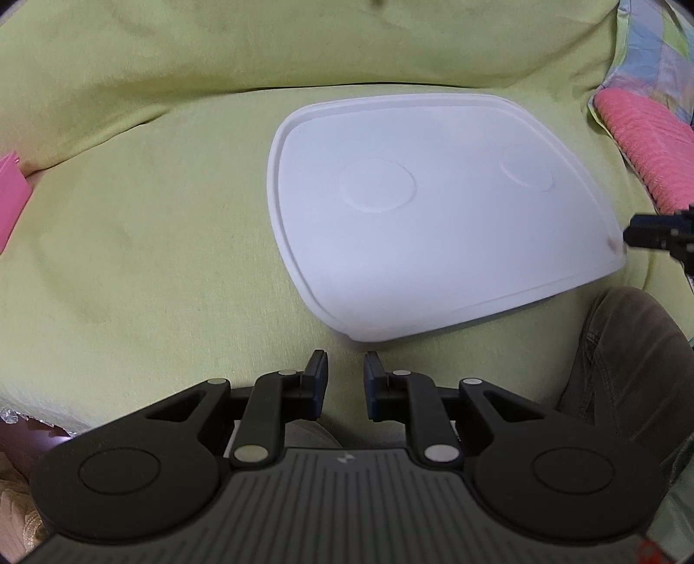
[INFO] measured depth of the green sofa cover located at (x=143, y=243) (cm): 37.5
[INFO] 3D dist the white tray located at (x=434, y=243) to the green sofa cover located at (x=143, y=243) (cm): 37.2
[INFO] the white tray located at (x=434, y=243) camera range (cm): 21.3
[INFO] the surface at (x=520, y=64) camera depth (cm): 49.1
[INFO] camera-to-surface at (x=118, y=331) distance (cm): 31.1
[INFO] the surface at (x=231, y=90) distance from viewpoint (cm): 55.2
[INFO] the surface at (x=352, y=169) distance to camera (cm): 24.5
[INFO] depth at the surface at (x=482, y=326) (cm): 30.6
